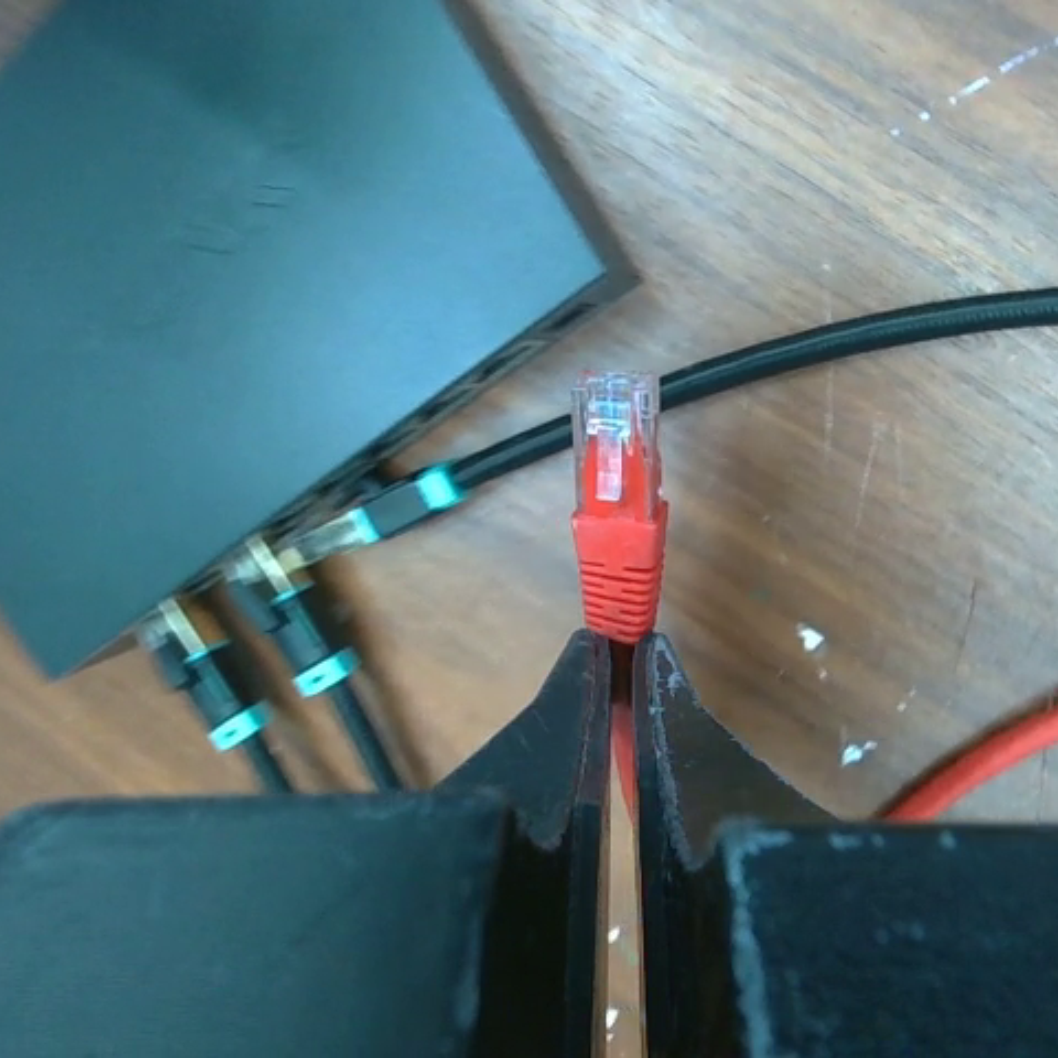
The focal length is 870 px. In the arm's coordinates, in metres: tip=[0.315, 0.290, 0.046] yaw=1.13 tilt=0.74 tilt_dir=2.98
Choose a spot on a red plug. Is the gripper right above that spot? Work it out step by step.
Red plug: pixel (620, 516)
Where the gripper would land: (661, 604)
Error right in the image ≈ 0.005 m (measured in the arm's xy plane; from this camera angle, the point appears left of the landing spot)
Error up in the image ≈ 0.025 m
Image right, in the arm's axes = (cos(yaw), sin(yaw)) = (cos(1.13), sin(1.13)) = (0.427, 0.904)
Image up, in the arm's axes = (-sin(yaw), cos(yaw)) = (-0.904, 0.427)
Move = error right · image right + error up · image up = 0.005 · (0.427, 0.904) + 0.025 · (-0.904, 0.427) = (-0.020, 0.015) m
New position = tip + move = (0.315, 0.290) + (-0.020, 0.015) = (0.295, 0.305) m
Distance to move = √((-0.020)² + 0.015²) = 0.025 m
Lined up (within 0.02 m)? 0.025 ≥ 0.02, so no
